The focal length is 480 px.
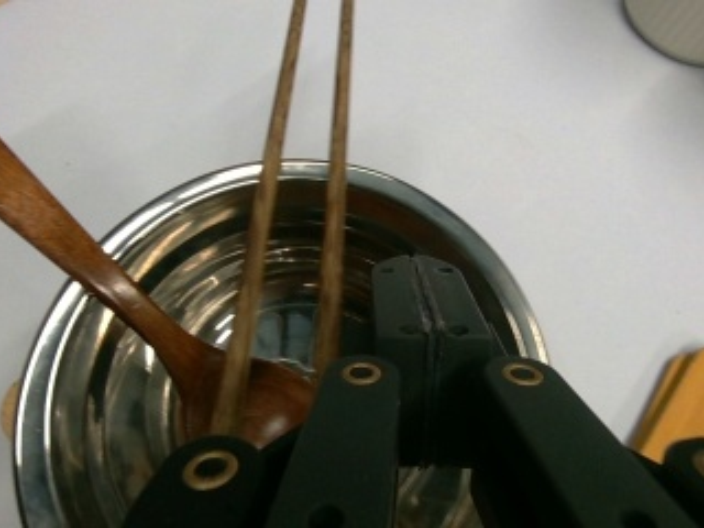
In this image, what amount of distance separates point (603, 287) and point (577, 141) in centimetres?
7.7

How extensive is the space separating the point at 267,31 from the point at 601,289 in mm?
200

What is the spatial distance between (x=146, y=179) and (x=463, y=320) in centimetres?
16.3

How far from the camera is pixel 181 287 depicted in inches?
6.05

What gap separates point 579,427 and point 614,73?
0.26m

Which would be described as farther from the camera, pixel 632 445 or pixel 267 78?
pixel 267 78

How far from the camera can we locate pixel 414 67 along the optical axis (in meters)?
0.24

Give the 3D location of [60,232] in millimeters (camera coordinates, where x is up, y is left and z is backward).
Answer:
(8, 73, -122)

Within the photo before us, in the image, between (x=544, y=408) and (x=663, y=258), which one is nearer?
(x=544, y=408)

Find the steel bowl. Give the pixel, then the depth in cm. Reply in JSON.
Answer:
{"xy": [122, 359], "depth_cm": 13.9}

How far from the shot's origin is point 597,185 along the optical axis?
22.3 cm

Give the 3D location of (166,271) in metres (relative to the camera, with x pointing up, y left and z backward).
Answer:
(-0.002, 0.056, -0.147)

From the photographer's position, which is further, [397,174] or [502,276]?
[397,174]

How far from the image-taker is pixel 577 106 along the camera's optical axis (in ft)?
0.79

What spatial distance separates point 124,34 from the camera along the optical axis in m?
0.23

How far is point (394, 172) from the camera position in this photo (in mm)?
214

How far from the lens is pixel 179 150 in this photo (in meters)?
0.21

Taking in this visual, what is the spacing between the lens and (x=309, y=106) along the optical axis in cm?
22.4
